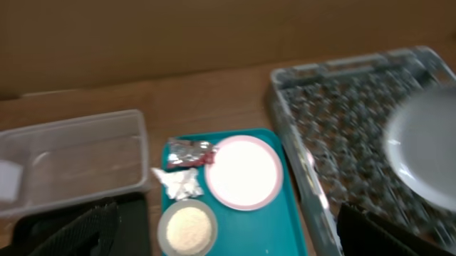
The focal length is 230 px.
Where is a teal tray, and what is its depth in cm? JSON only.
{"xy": [260, 232], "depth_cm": 51.5}
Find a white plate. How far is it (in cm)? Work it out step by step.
Location: (244, 173)
Edge pixels: (228, 206), (261, 140)
Span in pixels = sqrt((261 - 228)^2 + (206 - 140)^2) = 74 px
Real span: about 18.6 cm
Depth = focal length * real span / span in pixels = 230 * 18.6 / 74 = 57.8 cm
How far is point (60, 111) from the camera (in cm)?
64.6
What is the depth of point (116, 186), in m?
0.55
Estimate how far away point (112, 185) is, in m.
0.55
